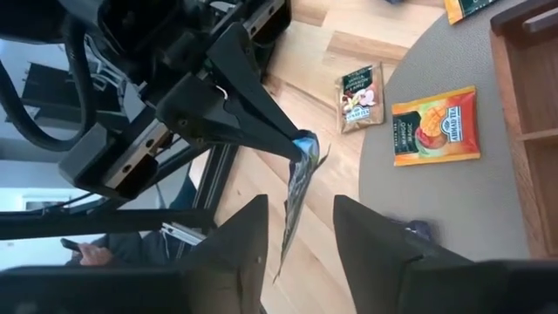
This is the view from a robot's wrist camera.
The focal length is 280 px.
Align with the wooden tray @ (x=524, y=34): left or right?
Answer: right
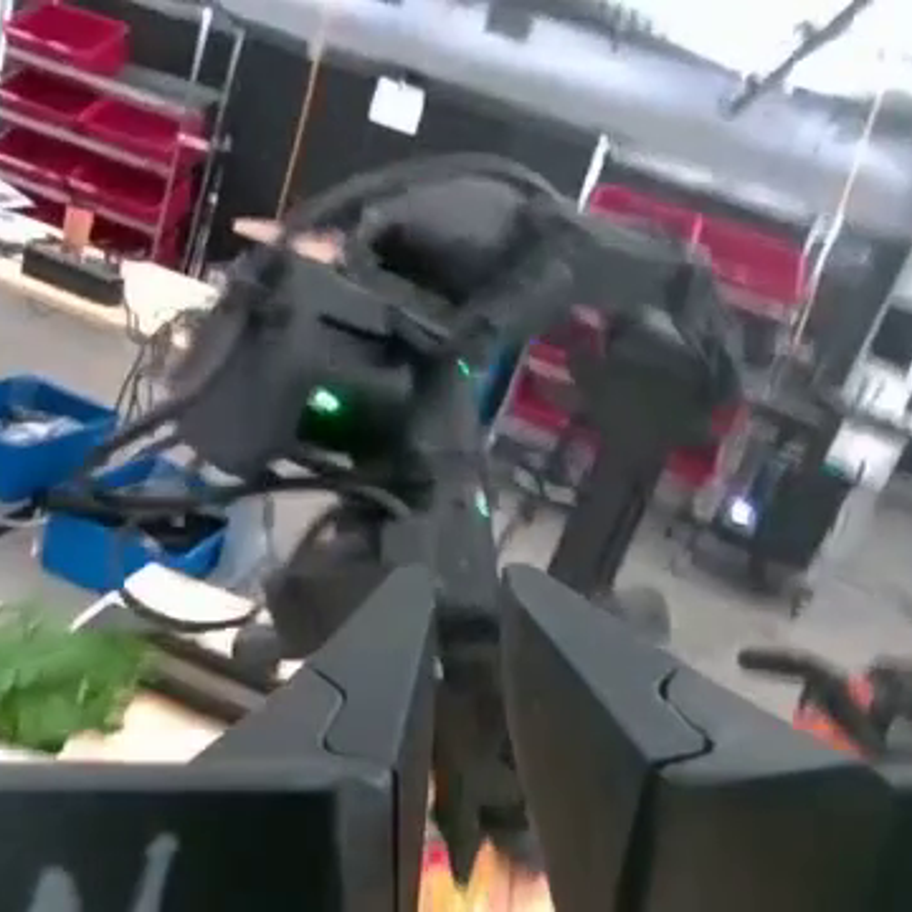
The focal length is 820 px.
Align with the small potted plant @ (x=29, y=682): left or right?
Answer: left
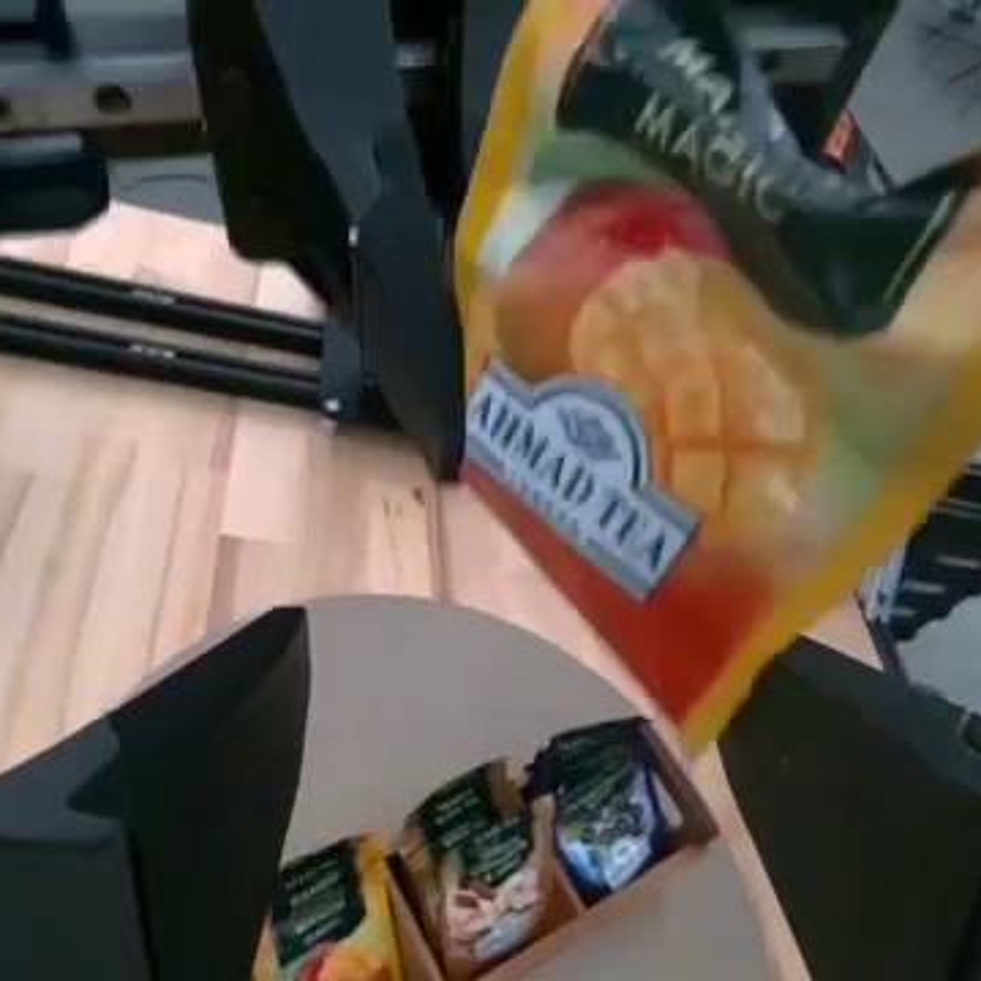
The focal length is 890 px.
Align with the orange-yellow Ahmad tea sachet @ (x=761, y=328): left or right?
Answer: right
